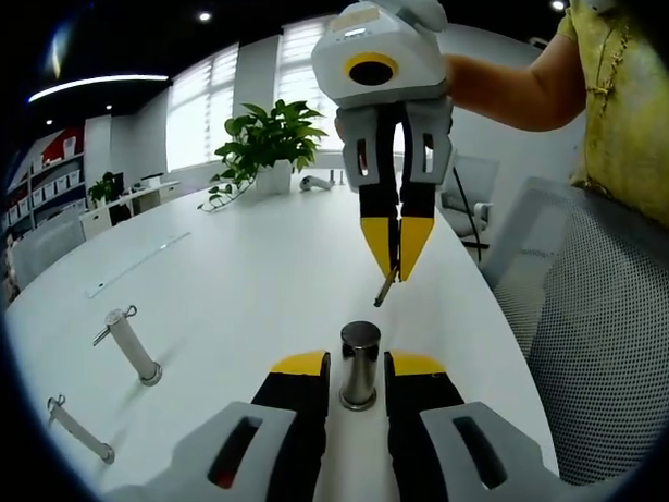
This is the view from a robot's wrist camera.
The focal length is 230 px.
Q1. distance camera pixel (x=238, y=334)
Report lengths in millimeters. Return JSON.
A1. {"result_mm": 186}

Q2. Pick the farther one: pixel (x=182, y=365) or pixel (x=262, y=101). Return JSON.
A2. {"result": "pixel (x=262, y=101)"}

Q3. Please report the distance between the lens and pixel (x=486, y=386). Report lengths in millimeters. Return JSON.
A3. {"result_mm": 120}

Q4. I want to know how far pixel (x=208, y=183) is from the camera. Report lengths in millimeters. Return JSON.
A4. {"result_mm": 2867}

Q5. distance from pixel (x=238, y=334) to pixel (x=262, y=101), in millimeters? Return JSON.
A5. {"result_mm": 2842}

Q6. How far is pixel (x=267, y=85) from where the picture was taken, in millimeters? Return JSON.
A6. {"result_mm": 2114}

